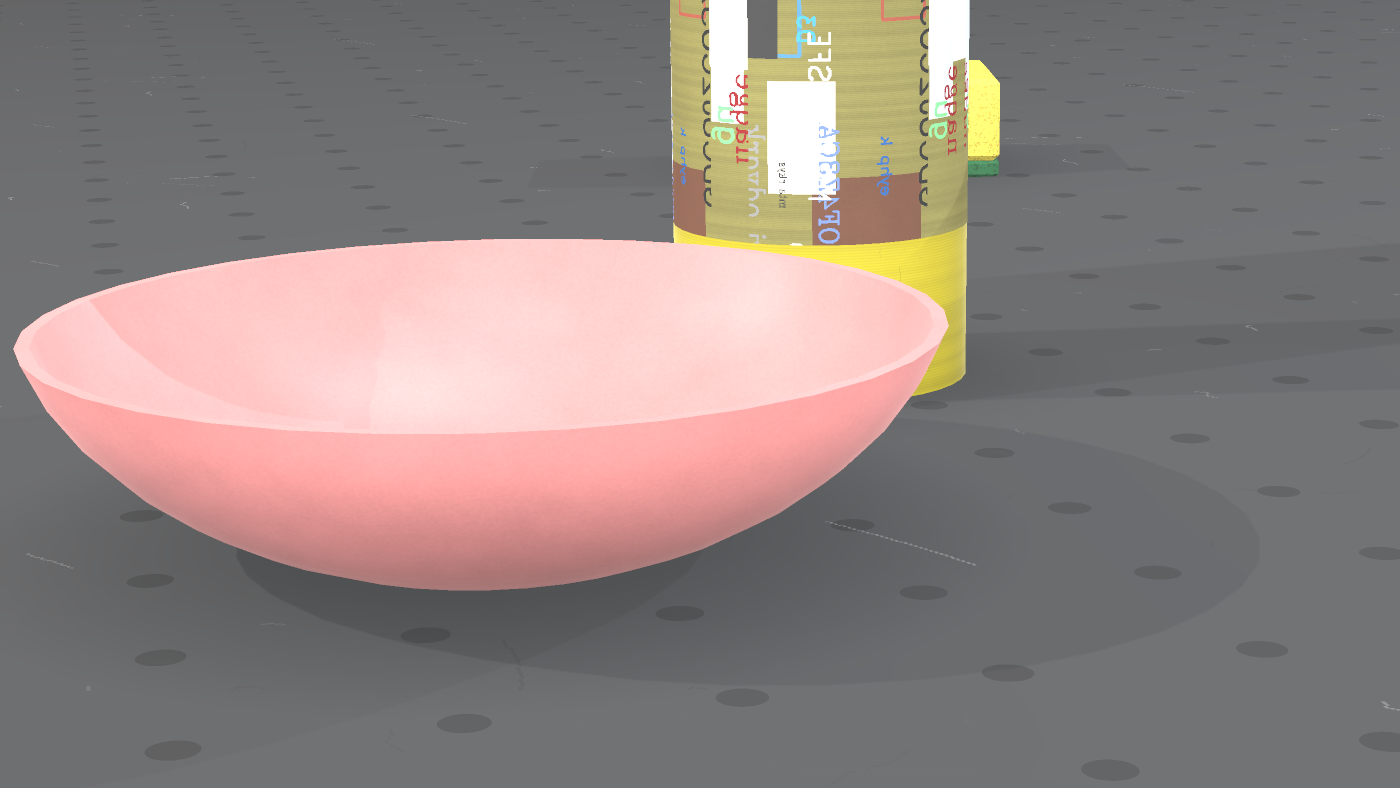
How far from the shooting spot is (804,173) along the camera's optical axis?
0.664m

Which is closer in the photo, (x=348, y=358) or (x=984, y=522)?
(x=984, y=522)

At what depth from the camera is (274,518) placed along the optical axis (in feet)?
1.622

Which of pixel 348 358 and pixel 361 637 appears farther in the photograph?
pixel 348 358

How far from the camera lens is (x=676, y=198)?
0.695 meters

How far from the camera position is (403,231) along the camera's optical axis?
926mm

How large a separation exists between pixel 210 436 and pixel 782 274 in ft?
0.597

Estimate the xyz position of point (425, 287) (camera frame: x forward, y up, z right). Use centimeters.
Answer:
(64.7, 2.5, -6.5)

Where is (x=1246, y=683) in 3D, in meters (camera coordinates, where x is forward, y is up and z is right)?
(0.474, -0.050, 0.095)

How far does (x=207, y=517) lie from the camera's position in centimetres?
50.7

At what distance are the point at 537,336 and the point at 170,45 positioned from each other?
0.929 meters

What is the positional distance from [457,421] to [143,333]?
0.075m

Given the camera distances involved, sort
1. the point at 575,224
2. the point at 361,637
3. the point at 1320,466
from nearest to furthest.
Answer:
the point at 361,637, the point at 1320,466, the point at 575,224

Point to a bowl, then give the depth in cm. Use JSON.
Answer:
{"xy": [483, 371], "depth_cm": 63.8}

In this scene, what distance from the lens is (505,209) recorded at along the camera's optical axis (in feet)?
3.173

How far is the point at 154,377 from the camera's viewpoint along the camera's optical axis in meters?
0.595

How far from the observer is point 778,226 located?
2.194ft

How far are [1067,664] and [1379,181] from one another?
0.565 m
